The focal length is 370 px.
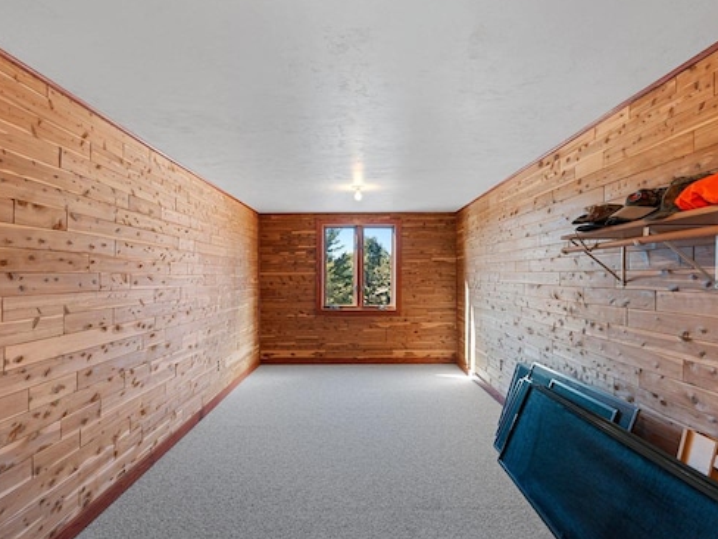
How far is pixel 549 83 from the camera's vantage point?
6.48 ft

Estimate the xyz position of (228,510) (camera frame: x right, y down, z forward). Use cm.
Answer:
(-78, 145, 219)

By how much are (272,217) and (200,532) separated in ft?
15.5

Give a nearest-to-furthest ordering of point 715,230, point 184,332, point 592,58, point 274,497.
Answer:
point 715,230
point 592,58
point 274,497
point 184,332

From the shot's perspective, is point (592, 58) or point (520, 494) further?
point (520, 494)

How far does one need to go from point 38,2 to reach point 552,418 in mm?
3259

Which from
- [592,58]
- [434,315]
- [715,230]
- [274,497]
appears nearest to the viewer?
[715,230]

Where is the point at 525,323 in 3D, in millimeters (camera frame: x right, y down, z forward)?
(1597, 518, 3545)

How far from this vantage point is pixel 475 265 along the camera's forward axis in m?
5.09

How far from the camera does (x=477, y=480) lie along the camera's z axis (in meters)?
2.52

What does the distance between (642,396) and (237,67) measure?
2.71 meters

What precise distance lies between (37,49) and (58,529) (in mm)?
2342

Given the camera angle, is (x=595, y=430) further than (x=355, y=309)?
No

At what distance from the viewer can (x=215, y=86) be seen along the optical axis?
78.2 inches

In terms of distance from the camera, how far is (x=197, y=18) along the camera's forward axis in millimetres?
1466

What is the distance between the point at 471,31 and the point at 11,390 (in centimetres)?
252

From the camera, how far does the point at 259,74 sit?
1866 mm

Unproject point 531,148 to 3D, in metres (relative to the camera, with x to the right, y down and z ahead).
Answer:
(1.39, -0.97, 3.02)

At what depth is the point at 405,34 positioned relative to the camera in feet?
5.13

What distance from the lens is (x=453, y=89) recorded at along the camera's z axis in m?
2.03

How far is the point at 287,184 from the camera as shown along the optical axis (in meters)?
4.13

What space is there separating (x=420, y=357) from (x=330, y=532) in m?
4.18

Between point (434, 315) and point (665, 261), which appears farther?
point (434, 315)
